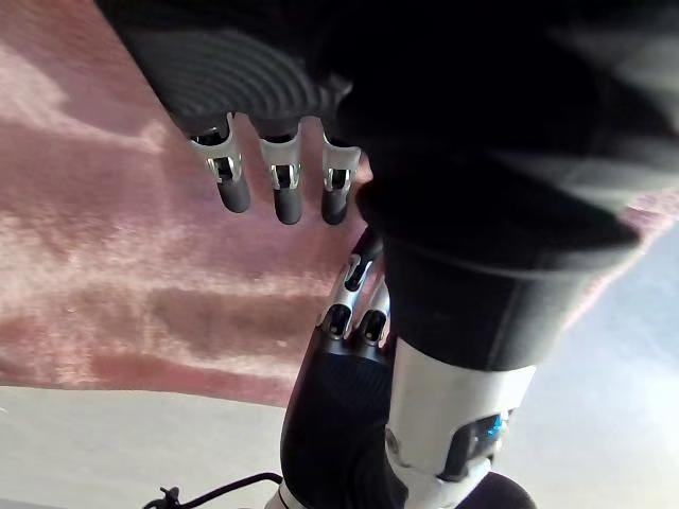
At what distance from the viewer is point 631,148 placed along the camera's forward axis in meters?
0.047

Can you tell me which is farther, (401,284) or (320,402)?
(320,402)

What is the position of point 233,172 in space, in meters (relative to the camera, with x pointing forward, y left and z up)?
(0.141, 0.050, 0.041)

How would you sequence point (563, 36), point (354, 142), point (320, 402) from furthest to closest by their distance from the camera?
point (320, 402) → point (354, 142) → point (563, 36)

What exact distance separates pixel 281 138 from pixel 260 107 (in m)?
0.068

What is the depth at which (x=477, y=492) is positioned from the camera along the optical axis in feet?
0.411

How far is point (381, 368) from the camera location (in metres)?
0.132

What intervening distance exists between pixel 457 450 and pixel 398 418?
0.053 feet

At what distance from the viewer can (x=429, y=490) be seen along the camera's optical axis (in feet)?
0.293

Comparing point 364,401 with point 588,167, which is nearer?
point 588,167

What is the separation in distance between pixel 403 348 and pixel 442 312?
0.062ft

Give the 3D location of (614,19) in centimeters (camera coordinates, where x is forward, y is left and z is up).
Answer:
(3.6, -3.1, 2.9)

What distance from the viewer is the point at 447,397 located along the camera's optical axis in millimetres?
71

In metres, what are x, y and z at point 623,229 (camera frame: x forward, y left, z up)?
(0.054, -0.046, 0.006)

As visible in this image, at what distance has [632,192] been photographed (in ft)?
0.198

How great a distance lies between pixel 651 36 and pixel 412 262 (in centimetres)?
4.3

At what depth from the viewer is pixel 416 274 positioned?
2.39 inches

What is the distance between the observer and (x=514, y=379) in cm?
6.8

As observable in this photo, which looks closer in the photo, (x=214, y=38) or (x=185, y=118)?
(x=214, y=38)

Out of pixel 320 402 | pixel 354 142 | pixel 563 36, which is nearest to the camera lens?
pixel 563 36

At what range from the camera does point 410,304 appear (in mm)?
66

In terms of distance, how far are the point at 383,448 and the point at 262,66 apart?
4.49 inches
